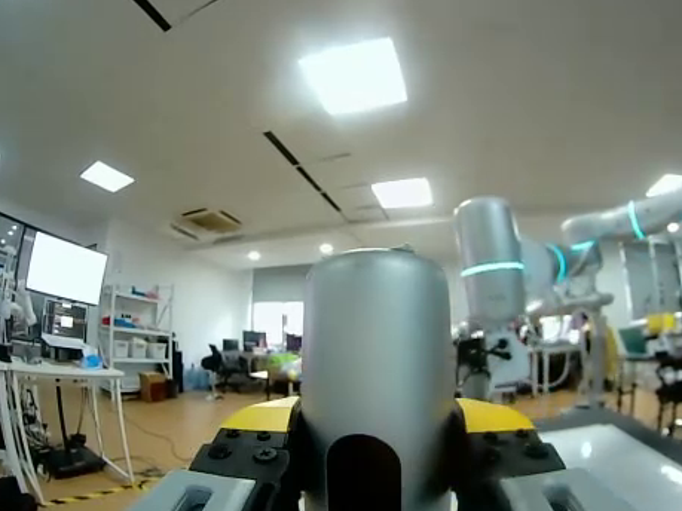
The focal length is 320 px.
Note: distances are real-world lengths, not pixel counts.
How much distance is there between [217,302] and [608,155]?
666.7 centimetres

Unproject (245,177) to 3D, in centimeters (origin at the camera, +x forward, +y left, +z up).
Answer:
(318.8, 102.6, 82.6)

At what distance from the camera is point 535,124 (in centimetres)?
212.3

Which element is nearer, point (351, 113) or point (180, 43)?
point (180, 43)

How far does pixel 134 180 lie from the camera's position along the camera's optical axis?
302.4cm

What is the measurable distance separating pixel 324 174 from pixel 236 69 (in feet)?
5.148

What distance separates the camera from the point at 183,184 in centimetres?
324.1

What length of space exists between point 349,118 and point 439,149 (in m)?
0.905

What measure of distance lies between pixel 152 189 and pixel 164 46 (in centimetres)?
219.4

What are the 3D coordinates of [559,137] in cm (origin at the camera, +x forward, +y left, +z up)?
(220.2, -193.0, 111.0)

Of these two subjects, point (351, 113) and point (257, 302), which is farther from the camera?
point (257, 302)

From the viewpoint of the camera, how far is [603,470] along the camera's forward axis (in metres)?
0.275

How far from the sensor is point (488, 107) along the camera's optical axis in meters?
2.060

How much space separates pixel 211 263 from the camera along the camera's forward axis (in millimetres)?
5941

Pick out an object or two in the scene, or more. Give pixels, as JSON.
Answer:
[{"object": "upright probe", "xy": [376, 391]}]

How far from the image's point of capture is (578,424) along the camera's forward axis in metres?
0.532

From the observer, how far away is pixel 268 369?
224.4 centimetres
